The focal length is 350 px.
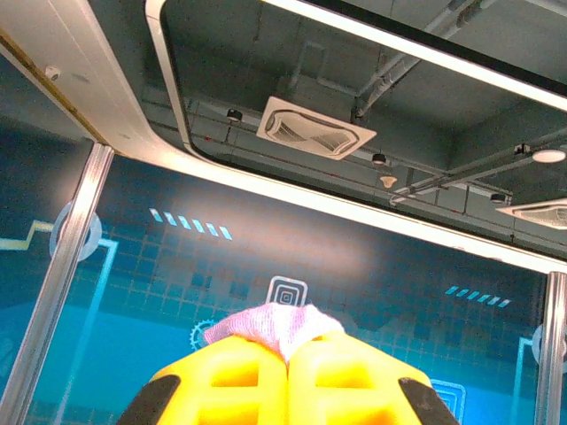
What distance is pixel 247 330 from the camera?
80 mm

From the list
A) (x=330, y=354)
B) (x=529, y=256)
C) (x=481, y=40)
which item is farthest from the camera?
(x=529, y=256)

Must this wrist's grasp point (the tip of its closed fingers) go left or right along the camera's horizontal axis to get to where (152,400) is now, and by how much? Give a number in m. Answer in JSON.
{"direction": "left", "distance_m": 0.023}

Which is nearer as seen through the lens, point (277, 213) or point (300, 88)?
point (277, 213)

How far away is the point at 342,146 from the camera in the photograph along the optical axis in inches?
126.29

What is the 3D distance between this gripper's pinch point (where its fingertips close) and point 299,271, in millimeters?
739

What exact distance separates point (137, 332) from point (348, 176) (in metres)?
3.462

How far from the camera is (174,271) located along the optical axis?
76.7 centimetres

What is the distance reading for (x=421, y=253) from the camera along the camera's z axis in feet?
2.909

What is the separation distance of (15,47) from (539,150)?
449.9cm

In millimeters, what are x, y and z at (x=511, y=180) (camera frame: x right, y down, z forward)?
(2413, -337, 3612)

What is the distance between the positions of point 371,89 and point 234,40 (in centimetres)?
120.7

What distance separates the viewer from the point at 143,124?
3.825 m

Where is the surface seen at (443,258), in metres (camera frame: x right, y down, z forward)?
(0.418, 0.123, 0.896)

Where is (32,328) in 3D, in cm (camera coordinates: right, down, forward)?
(-48.9, 22.6, 66.4)

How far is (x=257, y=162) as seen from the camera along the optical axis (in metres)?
3.791

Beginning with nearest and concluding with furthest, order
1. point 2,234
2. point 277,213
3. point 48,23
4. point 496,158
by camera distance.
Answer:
point 2,234
point 277,213
point 48,23
point 496,158

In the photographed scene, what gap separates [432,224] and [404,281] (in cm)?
389.8

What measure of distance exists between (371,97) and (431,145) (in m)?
1.199

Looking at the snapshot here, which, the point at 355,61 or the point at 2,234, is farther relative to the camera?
the point at 355,61

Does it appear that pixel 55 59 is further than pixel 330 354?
Yes

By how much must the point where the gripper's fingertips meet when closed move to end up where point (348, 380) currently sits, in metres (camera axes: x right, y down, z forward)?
(0.012, 0.001, -0.021)

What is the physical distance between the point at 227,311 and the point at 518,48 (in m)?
2.536

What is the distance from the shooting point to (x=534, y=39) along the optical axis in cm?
212.1

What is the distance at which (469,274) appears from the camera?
0.905 m

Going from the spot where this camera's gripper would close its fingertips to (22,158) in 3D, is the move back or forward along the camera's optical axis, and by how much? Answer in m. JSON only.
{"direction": "forward", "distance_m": 0.413}

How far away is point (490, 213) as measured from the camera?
441.5cm
